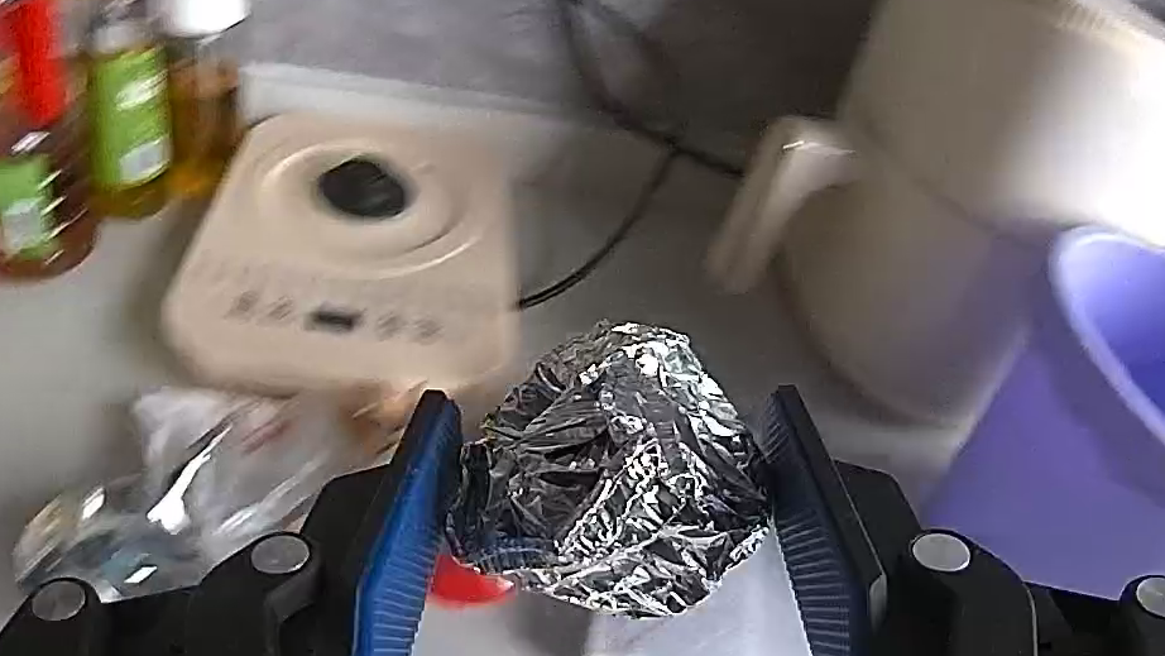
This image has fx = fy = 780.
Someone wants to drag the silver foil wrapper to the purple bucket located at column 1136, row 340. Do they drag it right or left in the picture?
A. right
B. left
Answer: A.
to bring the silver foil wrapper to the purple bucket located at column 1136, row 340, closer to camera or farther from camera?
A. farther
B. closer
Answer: A.
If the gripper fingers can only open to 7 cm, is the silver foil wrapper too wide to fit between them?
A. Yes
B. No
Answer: B.
